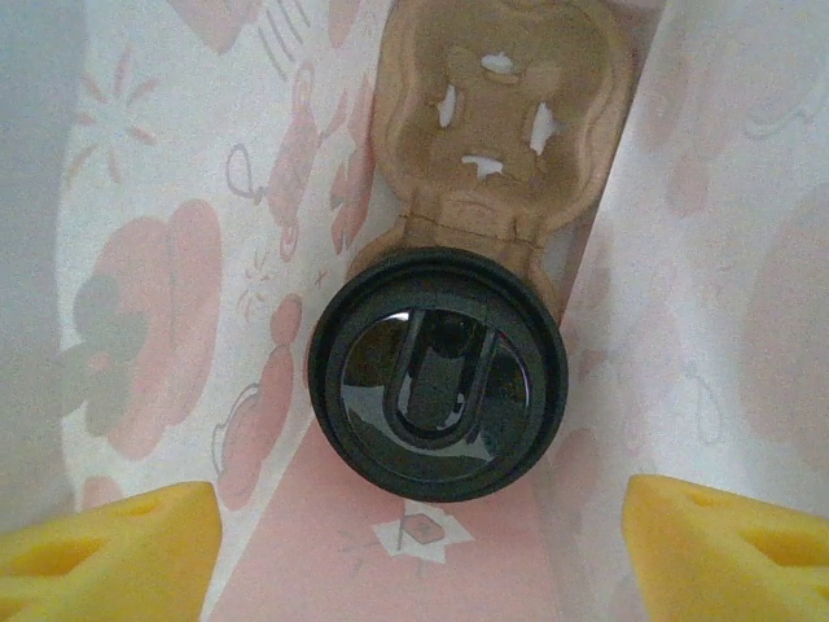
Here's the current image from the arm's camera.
Input: If you rotated this photo by 180 degrees, would the brown pulp carrier near (500, 79) be the lower of the two, compared with the takeout coffee cup near (438, 373)?
Output: yes
Input: If a depth image from this camera shows near things brighter, would the takeout coffee cup near (438, 373) appear darker than the brown pulp carrier near (500, 79)?
Output: no
